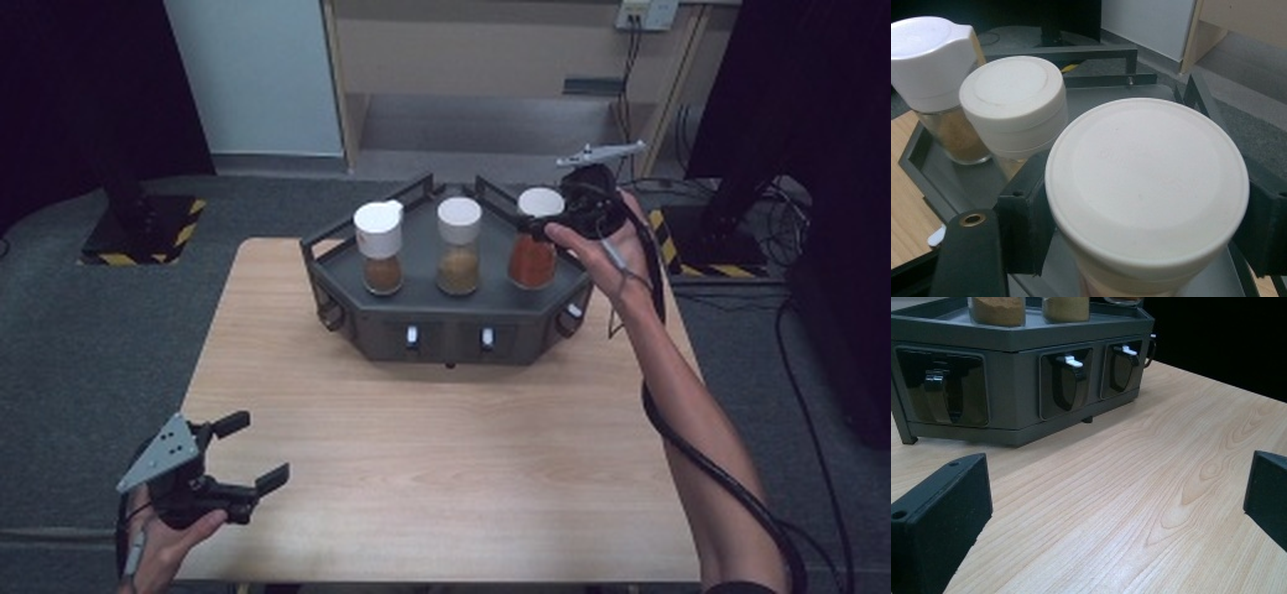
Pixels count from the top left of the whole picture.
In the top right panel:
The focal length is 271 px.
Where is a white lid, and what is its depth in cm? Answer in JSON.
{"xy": [1147, 182], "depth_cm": 6.9}
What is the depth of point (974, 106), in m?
0.124
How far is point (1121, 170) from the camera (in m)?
0.072
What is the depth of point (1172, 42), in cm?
163.7
